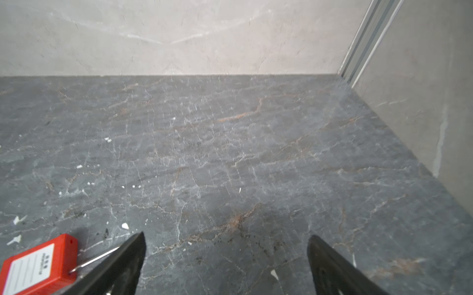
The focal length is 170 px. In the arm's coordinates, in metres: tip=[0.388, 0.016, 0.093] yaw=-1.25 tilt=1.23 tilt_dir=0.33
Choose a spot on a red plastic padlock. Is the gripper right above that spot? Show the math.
Red plastic padlock: at (38, 265)
Where the gripper would land: (224, 273)
Error right in the image ≈ -0.162 m
Error up in the image ≈ 0.002 m
Image right, in the arm's axes = (cos(yaw), sin(yaw)) = (cos(-1.25), sin(-1.25)) = (0.315, -0.949)
Image up, in the arm's axes = (-sin(yaw), cos(yaw)) = (0.949, 0.315)
Move = error right × image right + error up × image up = -0.162 × (0.315, -0.949) + 0.002 × (0.949, 0.315) = (-0.049, 0.154) m
New position = tip + move = (0.388, 0.016) + (-0.049, 0.154) = (0.339, 0.170) m
Length of the move = √((-0.049)² + 0.154²) = 0.162 m
Lined up (within 0.02 m)? 0.162 ≥ 0.02, so no
